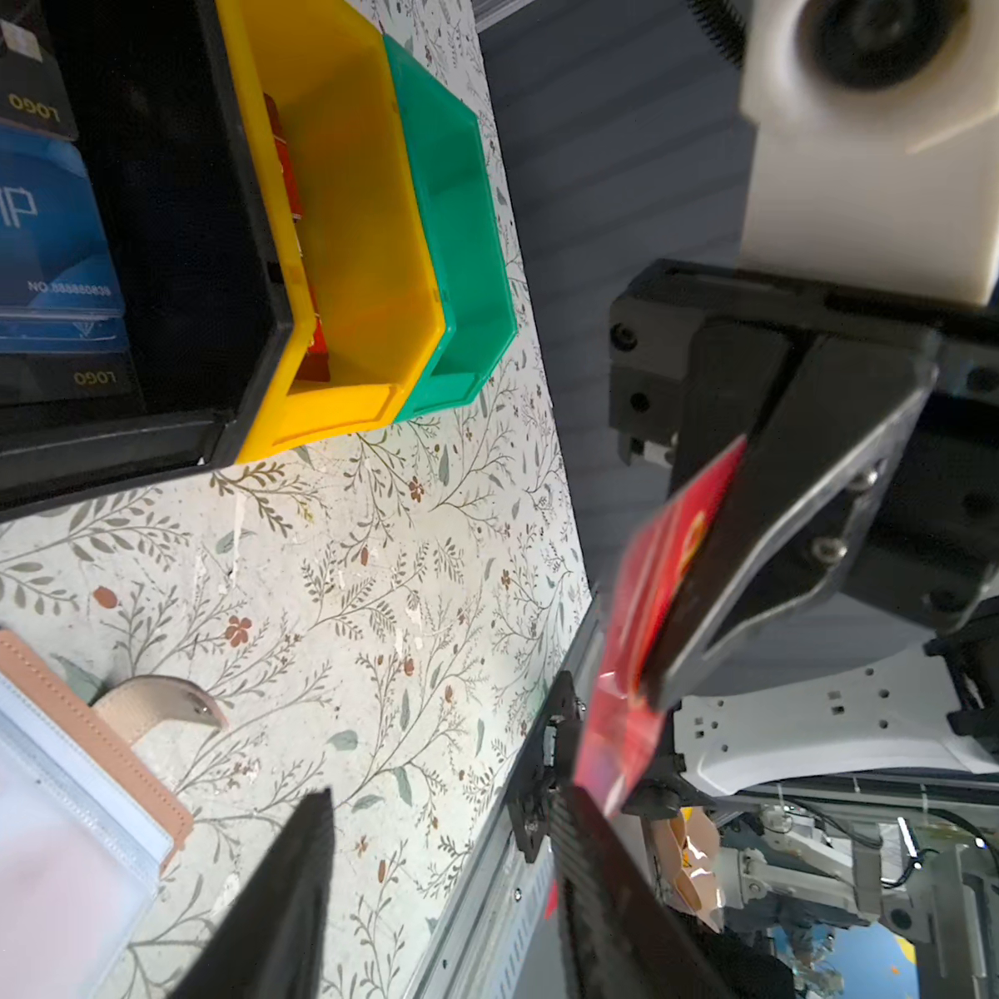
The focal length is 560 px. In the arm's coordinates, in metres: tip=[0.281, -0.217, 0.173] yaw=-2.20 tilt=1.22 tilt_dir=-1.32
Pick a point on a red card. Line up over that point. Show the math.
Red card: pixel (637, 623)
Spot straight below the gripper: (9, 775)
Offset right in the image ≈ 0.004 m
Offset up in the image ≈ 0.028 m
Image right, in the arm's axes = (cos(yaw), sin(yaw)) = (cos(-2.20), sin(-2.20)) = (-0.589, -0.808)
Image up, in the arm's axes = (-sin(yaw), cos(yaw)) = (0.808, -0.589)
Move = offset right × image right + offset up × image up = 0.004 × (-0.589, -0.808) + 0.028 × (0.808, -0.589) = (0.020, -0.020) m
Goal = tip + move = (0.281, -0.217) + (0.020, -0.020) = (0.301, -0.237) m
Distance to move = √(0.020² + (-0.020)²) = 0.028 m
Already lined up (within 0.02 m)? 0.028 ≥ 0.02, so no
